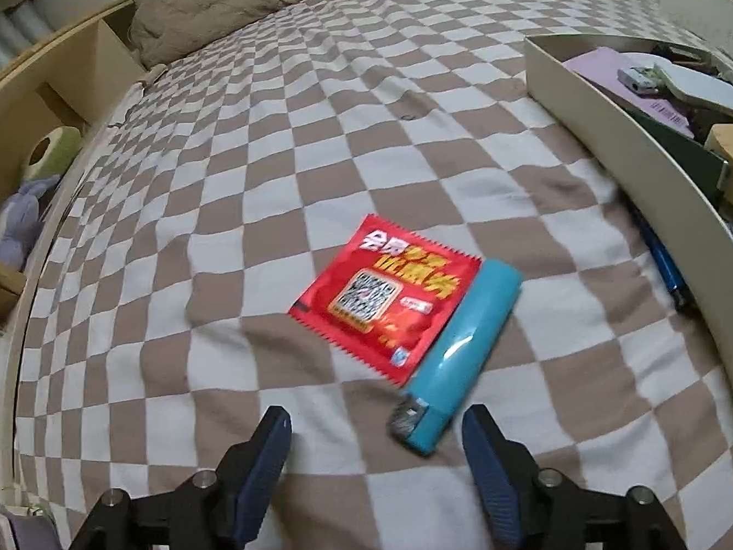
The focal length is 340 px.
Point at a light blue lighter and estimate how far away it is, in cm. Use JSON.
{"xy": [454, 360], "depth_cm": 11.7}
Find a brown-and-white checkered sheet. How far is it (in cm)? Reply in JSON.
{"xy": [381, 96], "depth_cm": 22.5}
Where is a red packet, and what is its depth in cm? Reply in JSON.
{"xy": [384, 298], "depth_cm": 14.0}
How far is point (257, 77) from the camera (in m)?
0.309
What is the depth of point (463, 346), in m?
0.119
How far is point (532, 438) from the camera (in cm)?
10.7
